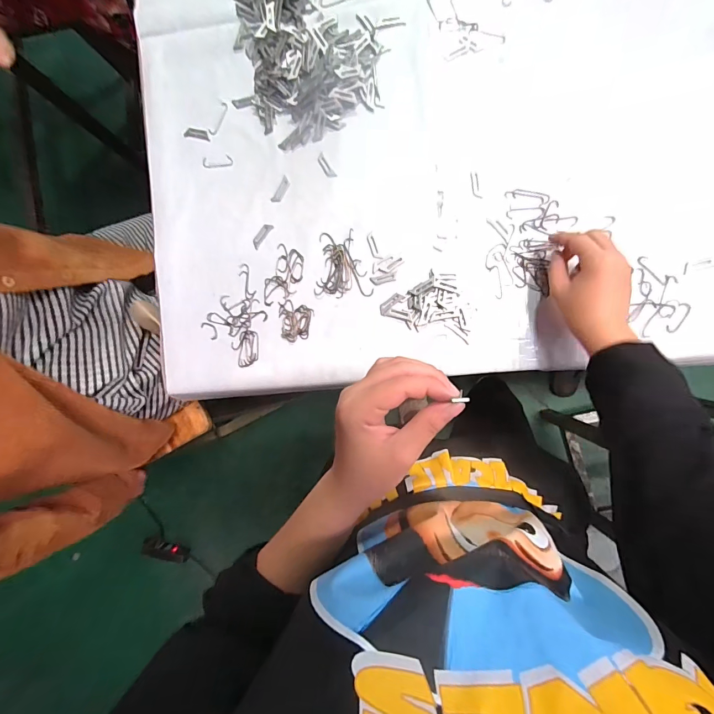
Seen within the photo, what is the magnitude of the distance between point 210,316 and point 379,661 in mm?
426

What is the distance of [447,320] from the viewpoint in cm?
44.3

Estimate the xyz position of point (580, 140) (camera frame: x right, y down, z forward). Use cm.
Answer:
(25.2, -24.4, 42.0)

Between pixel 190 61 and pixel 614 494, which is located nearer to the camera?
pixel 614 494

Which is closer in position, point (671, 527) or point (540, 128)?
point (671, 527)

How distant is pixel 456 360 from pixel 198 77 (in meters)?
0.49

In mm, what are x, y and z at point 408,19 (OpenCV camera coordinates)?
(63, -409, 452)

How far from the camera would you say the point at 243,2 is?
18.84 inches

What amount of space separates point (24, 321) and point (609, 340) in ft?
2.02

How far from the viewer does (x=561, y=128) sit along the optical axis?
42.5 cm

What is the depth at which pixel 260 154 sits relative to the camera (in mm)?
478

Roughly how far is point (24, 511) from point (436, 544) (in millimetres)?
498

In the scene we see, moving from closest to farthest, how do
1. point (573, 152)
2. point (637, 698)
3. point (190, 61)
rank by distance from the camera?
1. point (637, 698)
2. point (573, 152)
3. point (190, 61)

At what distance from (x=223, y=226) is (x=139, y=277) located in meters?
0.23

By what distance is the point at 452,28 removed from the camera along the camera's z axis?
0.44 metres

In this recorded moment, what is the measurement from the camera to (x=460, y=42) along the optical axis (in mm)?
444

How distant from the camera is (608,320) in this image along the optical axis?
0.35 m

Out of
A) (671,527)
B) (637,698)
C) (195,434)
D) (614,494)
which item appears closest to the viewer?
(637,698)

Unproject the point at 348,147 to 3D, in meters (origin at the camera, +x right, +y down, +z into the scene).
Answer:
(-0.011, -0.260, 0.463)

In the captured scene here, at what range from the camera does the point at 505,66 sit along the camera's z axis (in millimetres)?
438

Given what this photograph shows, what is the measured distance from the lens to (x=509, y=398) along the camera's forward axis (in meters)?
0.73

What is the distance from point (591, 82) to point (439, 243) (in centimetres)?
24.2

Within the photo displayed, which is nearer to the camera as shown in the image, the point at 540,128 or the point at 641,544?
the point at 641,544
